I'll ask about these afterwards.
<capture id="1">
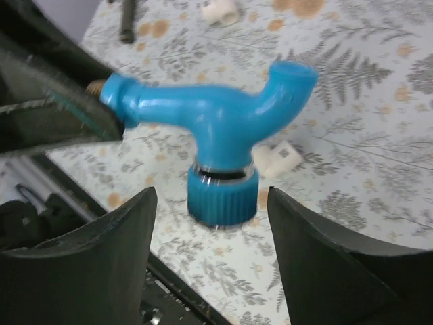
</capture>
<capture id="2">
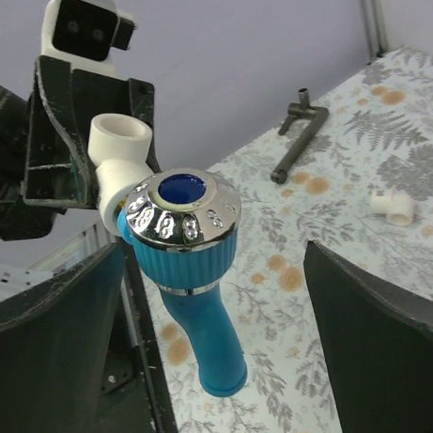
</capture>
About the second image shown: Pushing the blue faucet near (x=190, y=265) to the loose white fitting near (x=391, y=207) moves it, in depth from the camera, farther
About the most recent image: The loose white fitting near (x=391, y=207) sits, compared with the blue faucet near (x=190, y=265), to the right in the photo.
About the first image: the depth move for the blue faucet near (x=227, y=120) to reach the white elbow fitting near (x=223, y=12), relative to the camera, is farther
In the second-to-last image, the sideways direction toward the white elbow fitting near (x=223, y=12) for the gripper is right.
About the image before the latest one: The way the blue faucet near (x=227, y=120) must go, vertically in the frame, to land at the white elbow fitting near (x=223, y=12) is up.
